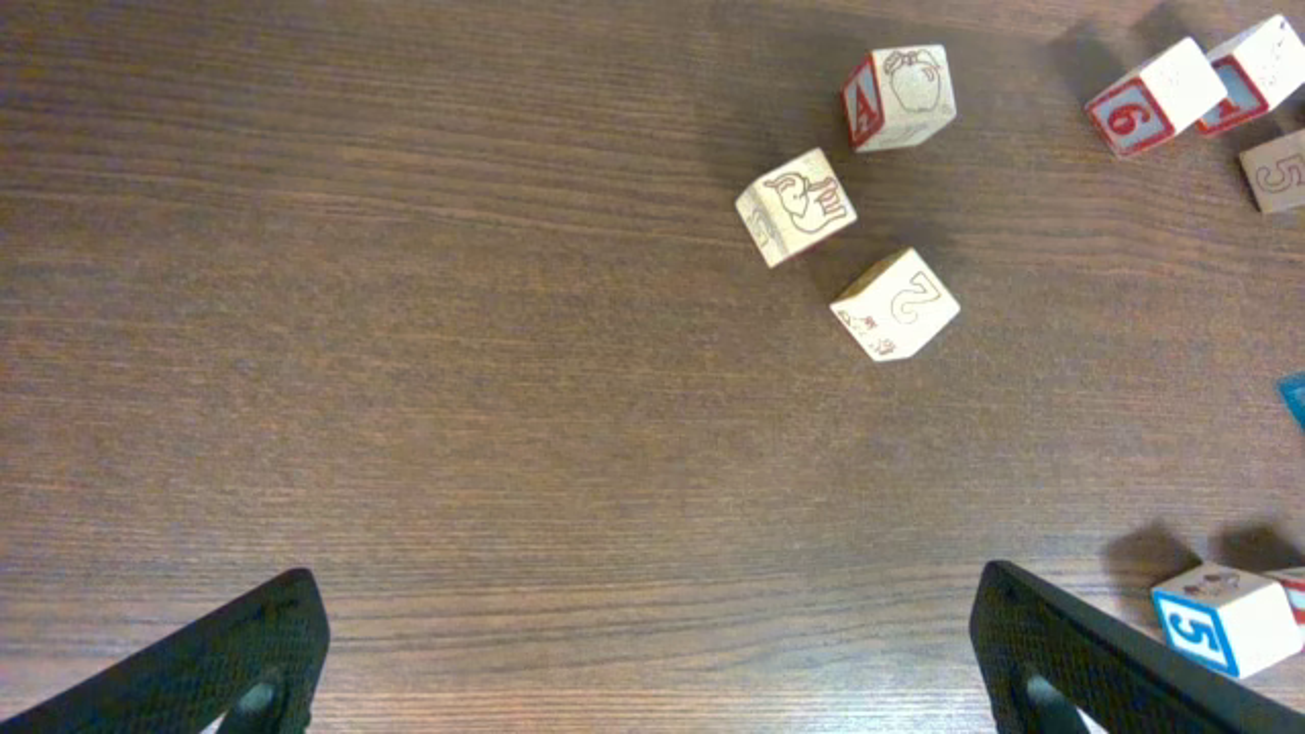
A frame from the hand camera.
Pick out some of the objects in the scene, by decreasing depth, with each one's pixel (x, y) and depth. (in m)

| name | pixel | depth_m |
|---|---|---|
| wooden toy block | [1259, 68] | 0.275 |
| wooden toy block | [1165, 94] | 0.268 |
| wooden toy block | [1232, 622] | 0.255 |
| wooden toy block | [894, 98] | 0.252 |
| wooden toy block | [896, 306] | 0.246 |
| wooden toy block | [800, 202] | 0.244 |

